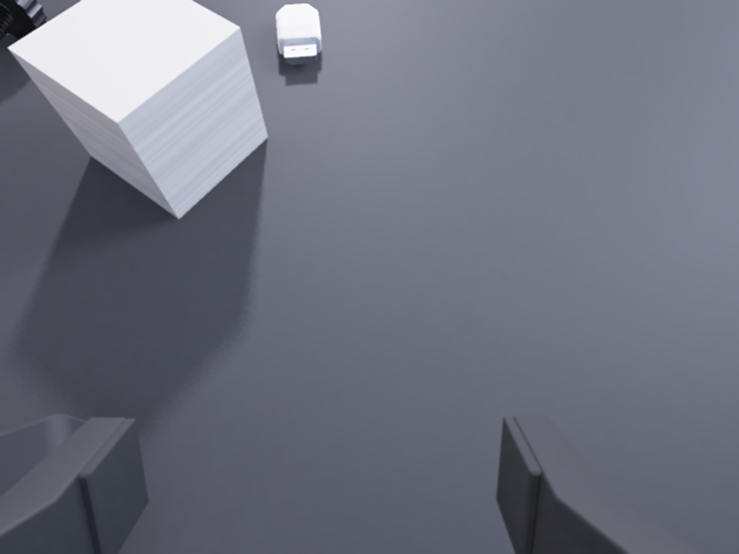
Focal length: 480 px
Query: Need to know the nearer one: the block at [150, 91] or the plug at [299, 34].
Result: the block
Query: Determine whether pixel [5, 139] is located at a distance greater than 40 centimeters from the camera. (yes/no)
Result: no
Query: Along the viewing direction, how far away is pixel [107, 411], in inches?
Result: about 6.0 inches
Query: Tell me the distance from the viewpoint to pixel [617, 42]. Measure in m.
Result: about 0.230 meters
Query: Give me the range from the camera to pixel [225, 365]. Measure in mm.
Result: about 159 millimeters
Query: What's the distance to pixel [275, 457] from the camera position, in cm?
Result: about 14.7 centimeters
